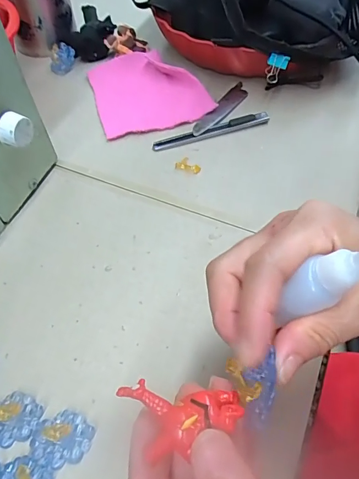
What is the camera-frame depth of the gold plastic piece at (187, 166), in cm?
37.0
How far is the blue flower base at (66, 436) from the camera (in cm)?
24.2
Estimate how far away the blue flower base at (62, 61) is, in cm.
46.0
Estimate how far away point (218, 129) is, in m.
0.389
